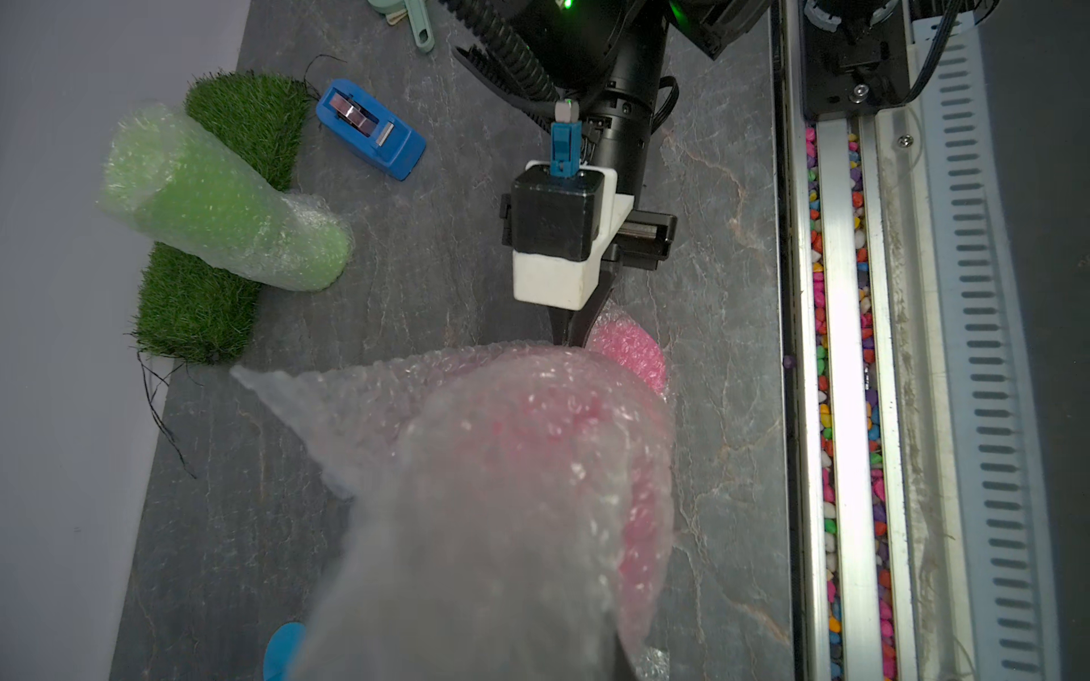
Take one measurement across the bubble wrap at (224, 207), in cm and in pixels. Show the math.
Real size ≈ 8.5 cm
Edges: (195, 254), (250, 166)
Apparent size = √((250 − 195)² + (254 − 166)²) = 104 px
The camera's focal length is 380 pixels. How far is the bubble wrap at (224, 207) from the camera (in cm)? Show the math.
Depth = focal length × real size ÷ apparent size = 380 × 8.5 ÷ 104 = 31.1 cm
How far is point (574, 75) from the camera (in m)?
0.18
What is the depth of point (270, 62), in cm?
53.3
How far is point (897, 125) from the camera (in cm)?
29.7
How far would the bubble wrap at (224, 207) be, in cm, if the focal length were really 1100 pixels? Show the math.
Depth = focal length × real size ÷ apparent size = 1100 × 8.5 ÷ 104 = 89.9 cm
